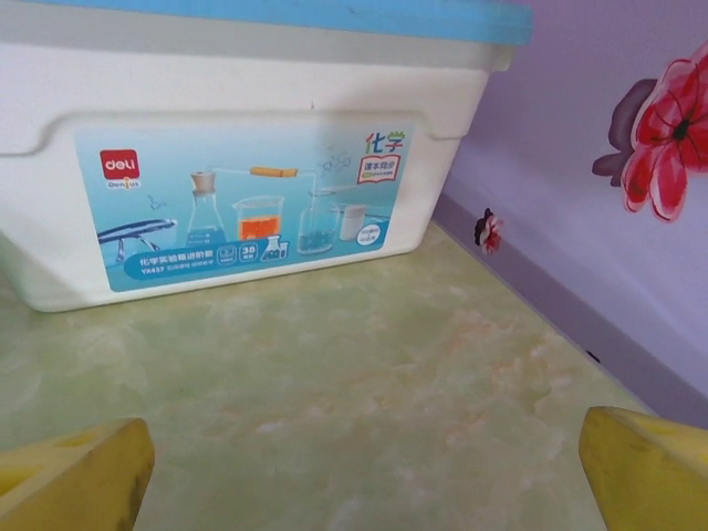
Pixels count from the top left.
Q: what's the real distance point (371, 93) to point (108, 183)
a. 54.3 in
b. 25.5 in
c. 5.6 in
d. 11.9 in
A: c
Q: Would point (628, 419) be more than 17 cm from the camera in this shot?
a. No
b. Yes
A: a
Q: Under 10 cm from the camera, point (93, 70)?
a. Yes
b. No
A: b
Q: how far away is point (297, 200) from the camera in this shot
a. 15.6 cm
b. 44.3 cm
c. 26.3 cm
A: c
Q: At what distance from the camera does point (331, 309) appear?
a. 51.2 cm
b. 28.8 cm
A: b
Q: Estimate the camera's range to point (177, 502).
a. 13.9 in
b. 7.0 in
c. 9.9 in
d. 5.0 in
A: b
